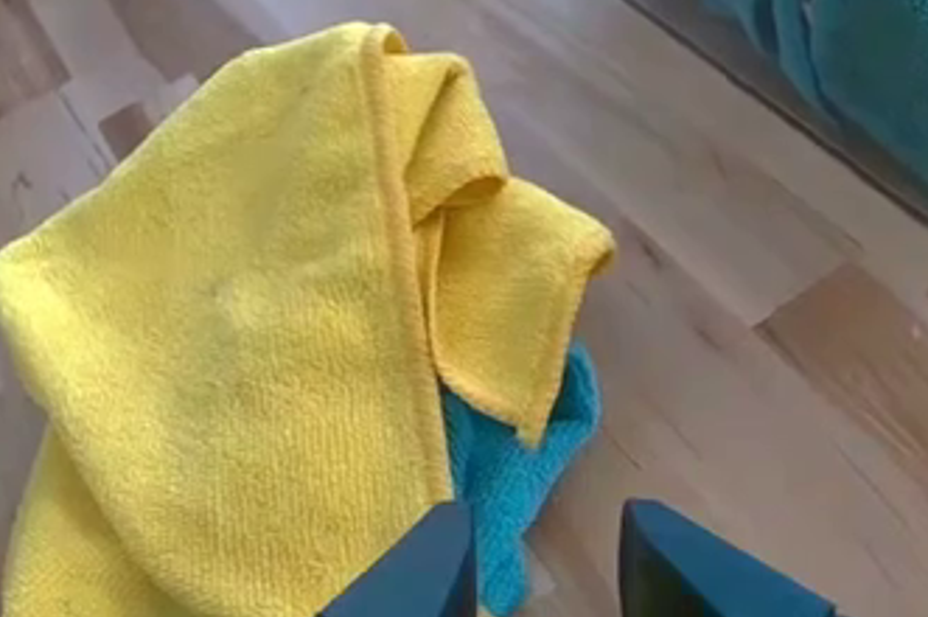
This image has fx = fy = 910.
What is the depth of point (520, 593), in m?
0.231
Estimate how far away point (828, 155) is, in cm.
29.2
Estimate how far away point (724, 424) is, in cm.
24.8
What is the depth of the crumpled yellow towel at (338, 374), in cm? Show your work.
Real size ≈ 15.7 cm
Edge pixels: (20, 372), (592, 376)
Size in pixels = √((592 − 20)² + (376 − 372)²) = 572 px
Depth = focal length × real size ÷ size in pixels = 910 × 15.7 ÷ 572 = 25.0 cm
